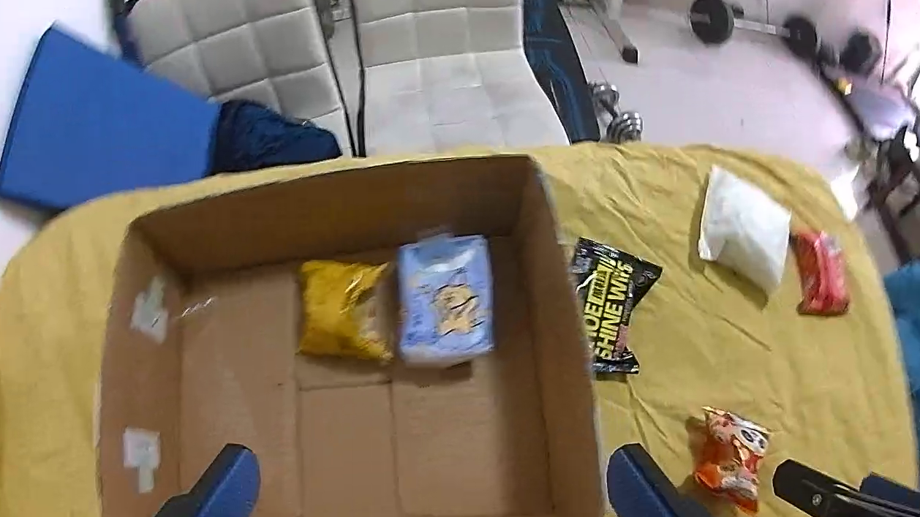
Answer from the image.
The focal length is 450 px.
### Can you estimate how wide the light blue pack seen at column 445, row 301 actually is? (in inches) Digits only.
2.7

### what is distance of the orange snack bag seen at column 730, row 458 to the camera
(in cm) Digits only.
28.8

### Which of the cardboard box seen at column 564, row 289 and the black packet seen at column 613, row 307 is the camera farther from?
black packet

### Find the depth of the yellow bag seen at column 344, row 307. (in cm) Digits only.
33.7

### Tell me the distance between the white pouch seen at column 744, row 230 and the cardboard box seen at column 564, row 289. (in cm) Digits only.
24.8

